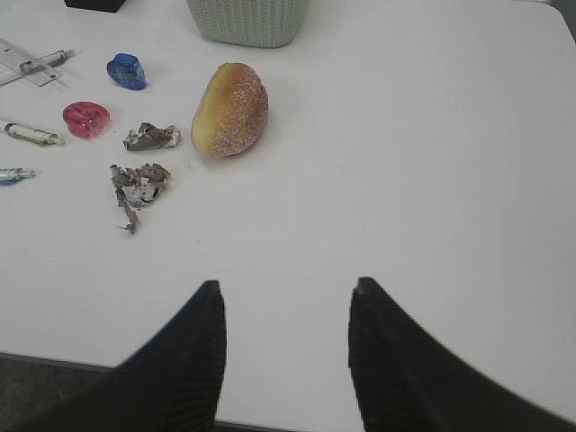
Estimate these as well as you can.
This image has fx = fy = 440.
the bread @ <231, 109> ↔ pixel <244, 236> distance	11.7 cm
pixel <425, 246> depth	38.6 cm
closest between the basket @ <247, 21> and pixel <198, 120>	Pixel <198, 120>
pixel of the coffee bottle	Coffee bottle not found
